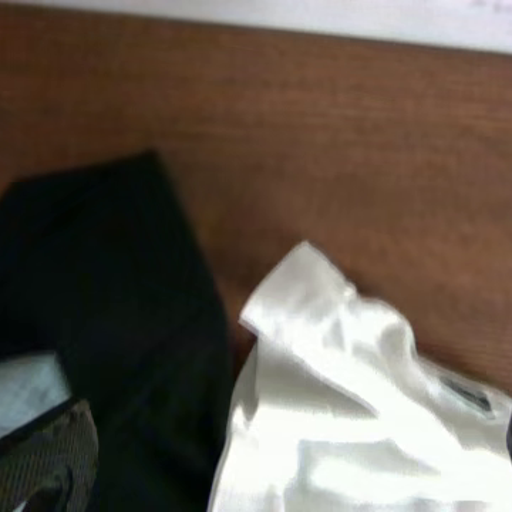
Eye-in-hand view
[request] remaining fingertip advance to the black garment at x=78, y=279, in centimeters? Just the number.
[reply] 6.8
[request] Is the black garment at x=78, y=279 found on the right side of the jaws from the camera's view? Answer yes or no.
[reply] No.
